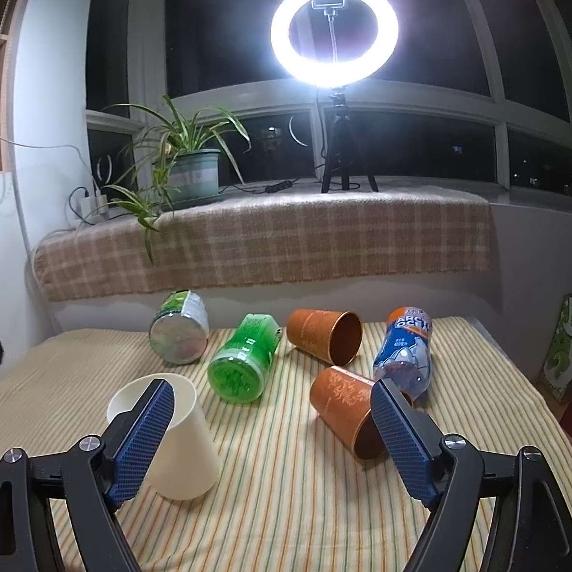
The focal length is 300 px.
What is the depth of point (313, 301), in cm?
51.0
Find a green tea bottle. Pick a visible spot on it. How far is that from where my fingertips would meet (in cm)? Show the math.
Where the fingertips would meet: at (274, 383), depth ≈ 12.9 cm
Green tea bottle: at (239, 370), depth ≈ 30.9 cm
Forward = object depth - fingertip depth = 30.9 - 12.9 = 18.0 cm
Right of the fingertips ≈ -3.6 cm
Down from the fingertips ≈ 3.6 cm
Distance = √(forward² + right² + down²) = √(18.0² + (-3.6)² + 3.6²) = 18.7 cm
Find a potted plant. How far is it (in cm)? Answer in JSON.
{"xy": [182, 139], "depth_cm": 54.2}
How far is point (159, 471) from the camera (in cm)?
18.8
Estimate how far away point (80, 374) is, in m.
0.396
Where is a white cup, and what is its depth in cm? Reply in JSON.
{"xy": [185, 468], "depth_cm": 19.5}
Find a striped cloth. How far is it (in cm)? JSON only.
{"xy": [300, 525], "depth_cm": 18.6}
